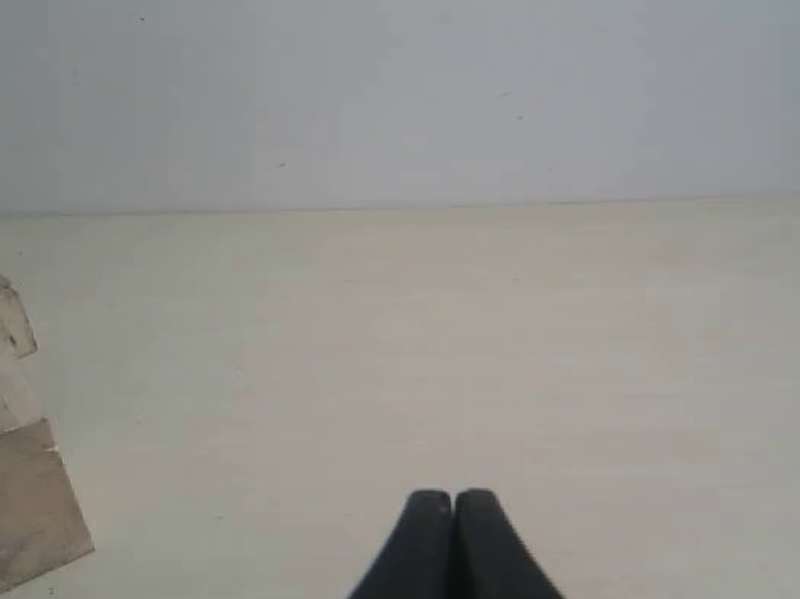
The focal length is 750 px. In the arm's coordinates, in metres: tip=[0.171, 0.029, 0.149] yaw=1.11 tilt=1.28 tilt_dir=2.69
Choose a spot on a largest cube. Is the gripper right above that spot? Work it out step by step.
Largest cube: at (2, 459)
Where the gripper would land: below the image
Error right in the image ≈ -0.179 m
Error up in the image ≈ 0.135 m
Image right, in the arm's axes = (cos(yaw), sin(yaw)) = (cos(1.11), sin(1.11)) = (0.445, 0.896)
Image up, in the arm's axes = (-sin(yaw), cos(yaw)) = (-0.896, 0.445)
Move = error right · image right + error up · image up = -0.179 · (0.445, 0.896) + 0.135 · (-0.896, 0.445) = (-0.201, -0.100) m
Target = tip + move = (0.171, 0.029) + (-0.201, -0.100) = (-0.030, -0.071) m
Length of the move = √((-0.201)² + (-0.100)²) = 0.225 m
Lined up (within 0.02 m)? 0.225 ≥ 0.02, so no
